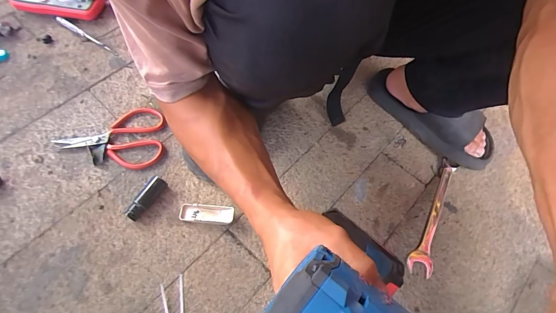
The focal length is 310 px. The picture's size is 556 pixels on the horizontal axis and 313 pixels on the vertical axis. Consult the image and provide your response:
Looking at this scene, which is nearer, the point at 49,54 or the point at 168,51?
the point at 168,51

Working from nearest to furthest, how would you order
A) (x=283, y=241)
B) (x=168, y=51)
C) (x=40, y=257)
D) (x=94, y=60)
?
(x=283, y=241) < (x=168, y=51) < (x=40, y=257) < (x=94, y=60)

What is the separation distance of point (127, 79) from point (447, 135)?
621mm

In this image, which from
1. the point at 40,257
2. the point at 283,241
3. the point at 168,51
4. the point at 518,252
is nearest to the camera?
the point at 283,241

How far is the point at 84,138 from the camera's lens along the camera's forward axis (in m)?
0.55

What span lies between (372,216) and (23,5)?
83.7 cm

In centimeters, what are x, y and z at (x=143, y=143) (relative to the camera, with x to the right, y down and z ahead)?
(-24.2, -2.3, 55.5)

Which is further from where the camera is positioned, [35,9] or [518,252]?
[35,9]

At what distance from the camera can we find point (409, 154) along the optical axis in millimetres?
577

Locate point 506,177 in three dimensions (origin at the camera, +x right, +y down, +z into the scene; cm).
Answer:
(41.9, 3.9, 56.3)

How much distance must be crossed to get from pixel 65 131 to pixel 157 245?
0.921 ft

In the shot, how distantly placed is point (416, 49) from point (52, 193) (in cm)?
63.6

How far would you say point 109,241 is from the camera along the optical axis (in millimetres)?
474

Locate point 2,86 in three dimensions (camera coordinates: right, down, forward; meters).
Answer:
(-0.529, -0.135, 0.593)

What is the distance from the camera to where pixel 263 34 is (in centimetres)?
19.8

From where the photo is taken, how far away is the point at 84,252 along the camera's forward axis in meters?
0.46

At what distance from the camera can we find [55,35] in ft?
2.14

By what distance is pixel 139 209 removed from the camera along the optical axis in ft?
1.60

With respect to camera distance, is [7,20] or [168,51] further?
[7,20]

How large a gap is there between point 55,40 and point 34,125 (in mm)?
210

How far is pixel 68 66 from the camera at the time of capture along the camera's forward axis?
629 mm

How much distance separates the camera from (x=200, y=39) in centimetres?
29.4

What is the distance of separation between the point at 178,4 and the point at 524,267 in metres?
0.61
